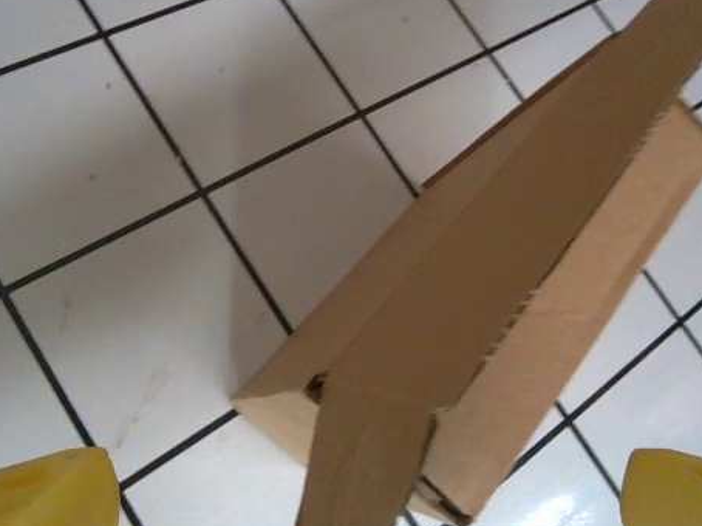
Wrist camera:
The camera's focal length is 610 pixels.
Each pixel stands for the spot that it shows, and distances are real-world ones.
From the spot at (588, 334), how far is the spot at (178, 155)?
=> It's about 22.1 centimetres.
Distance between the spot at (438, 149) and the spot at (45, 498) please
=> roughly 30.1 centimetres
If I'm looking through this camera, how far away is the spot at (45, 498)?
=> About 7.6 centimetres from the camera.
If you measured straight from the spot at (184, 40) to the spot at (14, 147) with a ruler, what would you get?
=> They're about 10.3 centimetres apart.
